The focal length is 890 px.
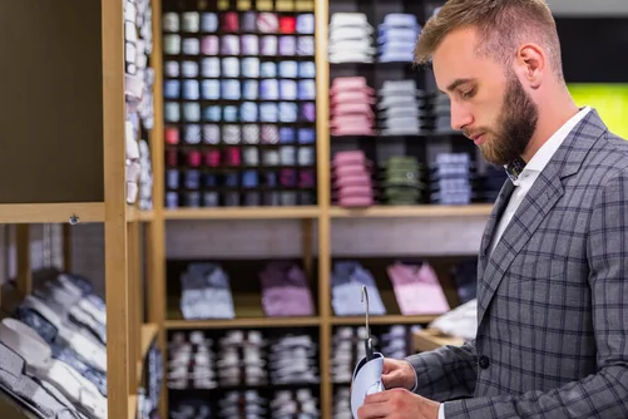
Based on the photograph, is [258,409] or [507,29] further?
[258,409]

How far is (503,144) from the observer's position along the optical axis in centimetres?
169

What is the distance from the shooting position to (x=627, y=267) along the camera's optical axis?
1440 millimetres

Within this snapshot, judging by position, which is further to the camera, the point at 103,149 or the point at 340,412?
the point at 340,412

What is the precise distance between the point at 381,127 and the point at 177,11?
145 cm

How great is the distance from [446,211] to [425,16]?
1.28 m

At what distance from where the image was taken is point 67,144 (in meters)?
2.22

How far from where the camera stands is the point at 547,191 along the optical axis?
64.3 inches

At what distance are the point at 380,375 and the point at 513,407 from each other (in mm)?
307

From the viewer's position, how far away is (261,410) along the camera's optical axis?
5.41 m

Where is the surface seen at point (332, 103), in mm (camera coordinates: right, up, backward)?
(115, 649, -5454)

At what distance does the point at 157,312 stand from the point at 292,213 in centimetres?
99

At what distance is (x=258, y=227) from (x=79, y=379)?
3318 millimetres

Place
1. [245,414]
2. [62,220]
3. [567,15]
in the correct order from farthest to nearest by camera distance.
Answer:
[567,15] > [245,414] > [62,220]

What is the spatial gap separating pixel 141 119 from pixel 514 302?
2.15m

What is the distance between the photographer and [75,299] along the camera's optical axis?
3.86 m

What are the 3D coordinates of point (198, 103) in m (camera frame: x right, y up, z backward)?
(-0.70, 0.64, -5.39)

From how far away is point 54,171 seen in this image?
7.27 ft

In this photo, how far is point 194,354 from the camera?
17.5 feet

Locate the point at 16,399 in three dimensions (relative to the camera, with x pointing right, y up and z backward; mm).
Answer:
(-772, -493, -2280)

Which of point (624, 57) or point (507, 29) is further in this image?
point (624, 57)

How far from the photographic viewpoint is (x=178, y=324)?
205 inches

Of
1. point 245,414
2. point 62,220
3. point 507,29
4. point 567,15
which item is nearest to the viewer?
point 507,29
